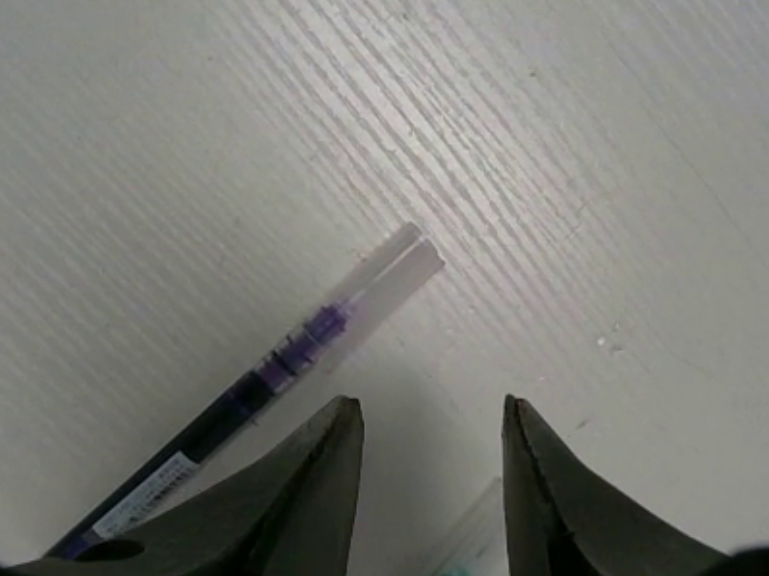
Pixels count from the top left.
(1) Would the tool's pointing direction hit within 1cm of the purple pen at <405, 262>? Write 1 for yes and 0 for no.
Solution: 0
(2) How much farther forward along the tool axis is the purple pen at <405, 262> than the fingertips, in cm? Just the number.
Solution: 6.1
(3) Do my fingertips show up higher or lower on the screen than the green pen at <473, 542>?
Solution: higher
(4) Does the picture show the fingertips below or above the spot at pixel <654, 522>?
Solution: above
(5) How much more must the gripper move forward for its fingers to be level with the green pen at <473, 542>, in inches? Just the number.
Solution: 0.3
